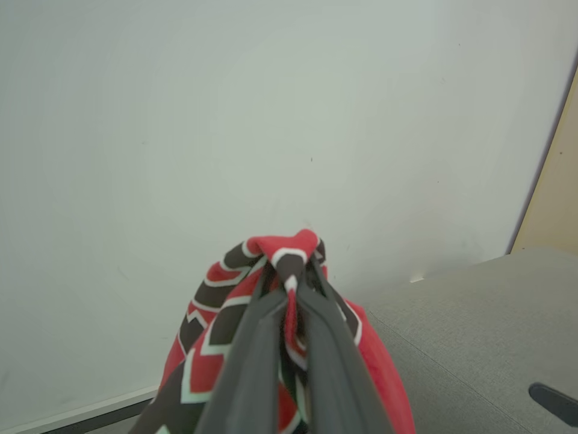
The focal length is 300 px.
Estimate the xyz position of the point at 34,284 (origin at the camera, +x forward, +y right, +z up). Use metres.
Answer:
(0.468, -0.430, -0.113)

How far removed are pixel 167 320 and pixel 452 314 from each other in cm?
59.4

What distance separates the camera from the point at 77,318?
0.520 m

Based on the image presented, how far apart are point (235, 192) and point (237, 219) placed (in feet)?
0.203

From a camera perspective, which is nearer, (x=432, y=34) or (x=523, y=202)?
(x=432, y=34)

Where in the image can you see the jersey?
(211, 343)

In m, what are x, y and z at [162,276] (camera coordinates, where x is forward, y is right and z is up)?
(0.588, -0.259, -0.122)

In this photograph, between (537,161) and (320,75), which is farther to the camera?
(537,161)

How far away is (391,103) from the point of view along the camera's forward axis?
0.789 m

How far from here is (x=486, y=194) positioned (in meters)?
1.251

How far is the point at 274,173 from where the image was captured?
66.3 cm

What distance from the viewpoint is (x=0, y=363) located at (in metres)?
0.467

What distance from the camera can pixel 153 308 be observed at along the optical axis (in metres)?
0.597

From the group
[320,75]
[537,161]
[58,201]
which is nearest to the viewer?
[58,201]

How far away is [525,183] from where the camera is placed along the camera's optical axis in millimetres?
1464

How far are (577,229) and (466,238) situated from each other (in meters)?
0.530

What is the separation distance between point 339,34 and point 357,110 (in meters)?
0.173

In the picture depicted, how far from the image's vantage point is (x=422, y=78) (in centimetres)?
82.5
